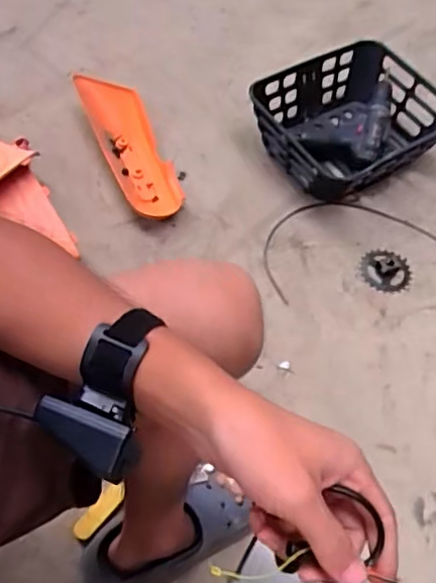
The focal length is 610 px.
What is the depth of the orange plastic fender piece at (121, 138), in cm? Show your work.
Edges: (95, 77), (164, 220)
True span ≈ 28.9 cm
Span in the image = √((164 − 95)² + (220 − 77)²) = 159 px
Distance = focal length × true span ÷ span in the image = 610 × 28.9 ÷ 159 = 110.9 cm
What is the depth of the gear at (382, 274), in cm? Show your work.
Edges: (360, 271), (411, 271)
True span ≈ 8.6 cm
Span in the image = 411 − 360 = 51 px
Distance = focal length × true span ÷ span in the image = 610 × 8.6 ÷ 51 = 102.9 cm
